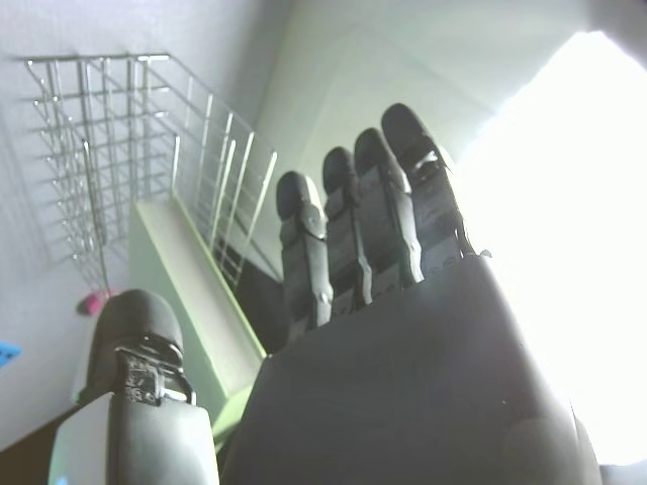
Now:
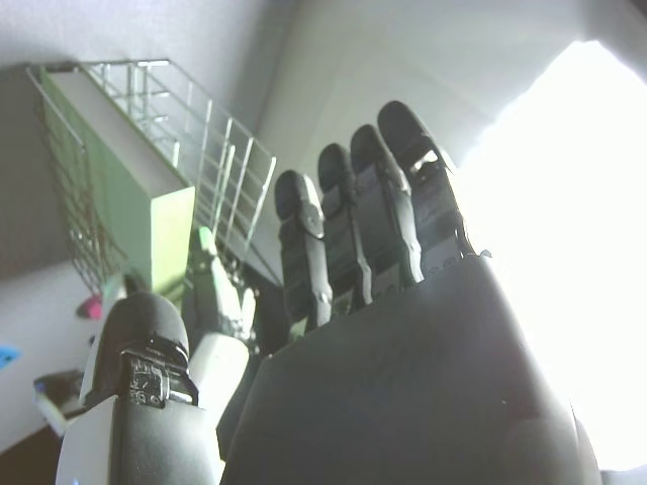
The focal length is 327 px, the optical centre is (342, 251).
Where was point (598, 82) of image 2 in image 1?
[601, 74]
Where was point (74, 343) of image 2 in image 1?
[75, 340]
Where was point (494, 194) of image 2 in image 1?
[496, 188]
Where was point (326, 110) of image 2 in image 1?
[325, 104]
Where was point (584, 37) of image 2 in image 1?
[587, 29]
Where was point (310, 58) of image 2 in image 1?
[310, 51]
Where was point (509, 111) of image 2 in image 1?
[510, 104]
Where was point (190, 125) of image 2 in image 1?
[190, 120]
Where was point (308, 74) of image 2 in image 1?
[308, 67]
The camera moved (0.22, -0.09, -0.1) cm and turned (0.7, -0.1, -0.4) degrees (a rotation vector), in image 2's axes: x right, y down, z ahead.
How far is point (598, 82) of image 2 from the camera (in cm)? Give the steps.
Same point in image 1: (601, 74)
Lens distortion: small
Without the rotation = (601, 74) rotated by (-0.7, 0.1, 0.4) degrees = (601, 81)
Disparity in x = 601 - 598 = 3 px, too small to triangulate
Estimated depth ~ 27.7 cm
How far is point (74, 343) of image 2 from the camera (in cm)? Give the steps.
Same point in image 1: (75, 340)
Lens distortion: small
Without the rotation = (75, 340) rotated by (-0.7, 0.1, 0.4) degrees = (74, 342)
Disparity in y = 342 - 343 = -1 px, too small to triangulate
Estimated depth ~ 46.3 cm
